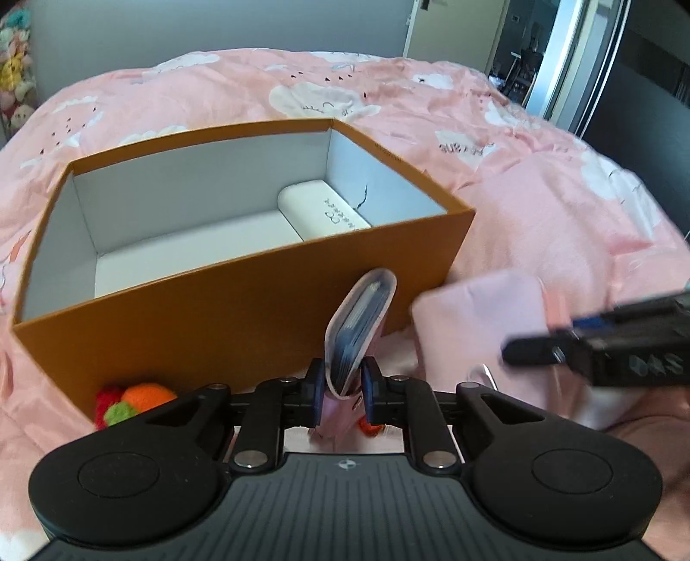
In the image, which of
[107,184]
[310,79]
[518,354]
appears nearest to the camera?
[518,354]

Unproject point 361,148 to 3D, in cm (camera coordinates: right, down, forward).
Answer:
(1.6, -14.4, 31.2)

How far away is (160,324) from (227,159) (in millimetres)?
230

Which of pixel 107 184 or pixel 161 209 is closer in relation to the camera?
pixel 107 184

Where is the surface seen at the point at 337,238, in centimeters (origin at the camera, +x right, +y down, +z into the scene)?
(-0.4, -2.5, 16.4)

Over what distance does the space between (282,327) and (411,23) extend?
217.6 cm

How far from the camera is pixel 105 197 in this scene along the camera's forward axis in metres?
0.25

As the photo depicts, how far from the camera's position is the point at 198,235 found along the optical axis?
0.33 meters

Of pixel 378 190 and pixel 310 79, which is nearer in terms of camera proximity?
pixel 378 190

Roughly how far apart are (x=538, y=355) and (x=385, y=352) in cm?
14.4

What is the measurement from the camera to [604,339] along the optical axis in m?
0.11

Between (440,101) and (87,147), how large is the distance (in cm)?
78.7

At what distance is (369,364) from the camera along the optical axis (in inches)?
5.11

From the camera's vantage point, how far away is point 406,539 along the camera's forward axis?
4.0 centimetres

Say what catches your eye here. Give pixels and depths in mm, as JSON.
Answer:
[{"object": "orange box", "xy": [242, 298], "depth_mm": 157}, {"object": "white case", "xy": [321, 209], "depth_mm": 341}, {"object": "pink card holder", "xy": [360, 328], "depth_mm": 140}]

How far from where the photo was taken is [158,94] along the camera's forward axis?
0.39 m

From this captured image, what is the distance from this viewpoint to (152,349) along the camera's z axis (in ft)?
0.47

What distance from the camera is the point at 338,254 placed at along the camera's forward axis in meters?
0.17
